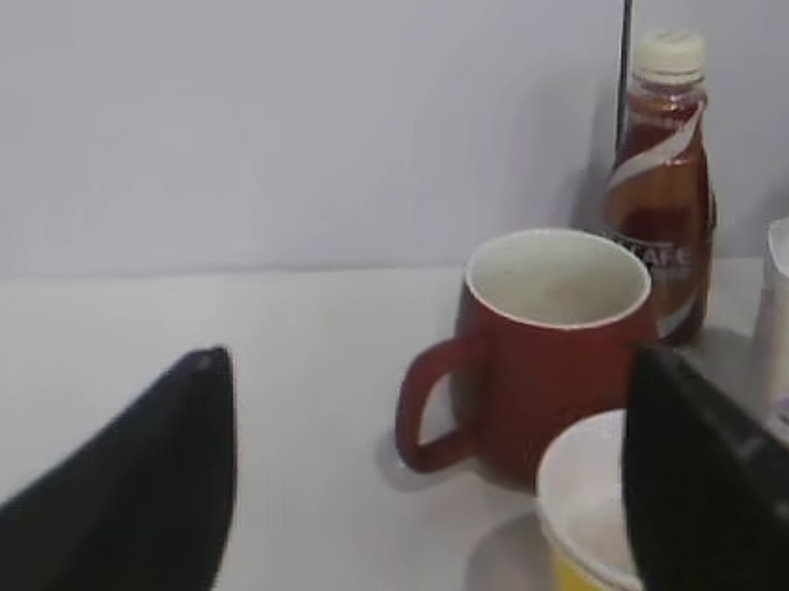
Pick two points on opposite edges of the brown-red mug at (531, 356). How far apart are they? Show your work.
True size: about 11.0 cm
Edges: (474, 458), (599, 237)
Size in pixels = sqrt((599 - 474)^2 + (458 - 237)^2) = 254 px
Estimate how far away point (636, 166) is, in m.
0.45
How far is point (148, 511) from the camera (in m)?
0.09
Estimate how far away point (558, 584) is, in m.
0.28
